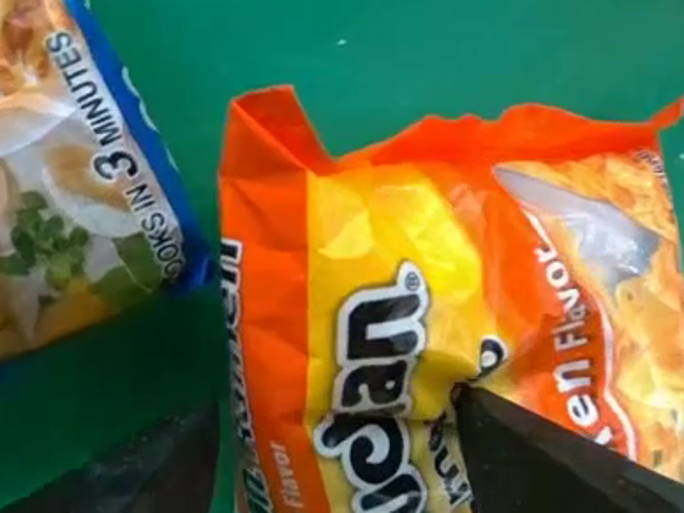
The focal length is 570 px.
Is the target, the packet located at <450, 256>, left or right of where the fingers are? Right.
